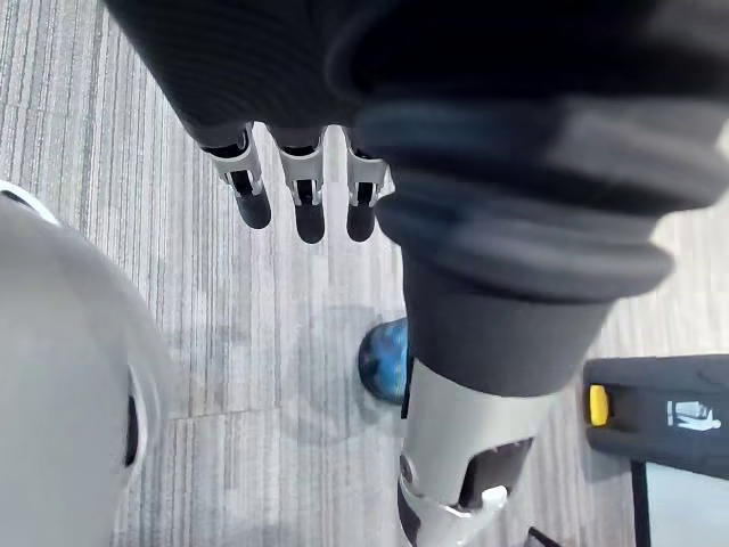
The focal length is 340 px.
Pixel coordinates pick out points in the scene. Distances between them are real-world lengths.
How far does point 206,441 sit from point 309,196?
0.474 meters

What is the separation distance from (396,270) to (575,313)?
0.643 m

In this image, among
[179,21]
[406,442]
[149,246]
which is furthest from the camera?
[149,246]

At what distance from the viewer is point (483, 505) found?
90 millimetres

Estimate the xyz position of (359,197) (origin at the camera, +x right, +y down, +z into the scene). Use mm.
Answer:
(-6, -39, 153)

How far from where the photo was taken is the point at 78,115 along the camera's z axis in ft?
1.483

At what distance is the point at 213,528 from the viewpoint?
491 millimetres

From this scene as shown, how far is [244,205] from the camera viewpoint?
0.167 meters

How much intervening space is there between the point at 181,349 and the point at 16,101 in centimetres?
36.9

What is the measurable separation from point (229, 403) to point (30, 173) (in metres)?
0.389

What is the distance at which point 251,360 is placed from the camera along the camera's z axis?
537mm

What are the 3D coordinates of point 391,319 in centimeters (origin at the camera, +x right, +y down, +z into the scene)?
(3.6, 7.0, 68.3)

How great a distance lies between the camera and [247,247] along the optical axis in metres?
0.552

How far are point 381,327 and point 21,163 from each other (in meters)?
0.559

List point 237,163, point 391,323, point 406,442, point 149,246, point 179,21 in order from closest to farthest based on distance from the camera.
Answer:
1. point 179,21
2. point 406,442
3. point 237,163
4. point 149,246
5. point 391,323

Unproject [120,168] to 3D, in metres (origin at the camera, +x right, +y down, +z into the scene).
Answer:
(-0.346, -0.159, 0.472)

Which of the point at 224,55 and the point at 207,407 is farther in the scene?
the point at 207,407

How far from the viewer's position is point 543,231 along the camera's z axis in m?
0.056

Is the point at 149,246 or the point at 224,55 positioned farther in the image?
the point at 149,246

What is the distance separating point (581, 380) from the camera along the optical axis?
1039 millimetres

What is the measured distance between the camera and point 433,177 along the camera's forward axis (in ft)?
0.200

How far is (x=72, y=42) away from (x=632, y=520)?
5.879ft

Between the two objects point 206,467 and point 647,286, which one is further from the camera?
point 206,467
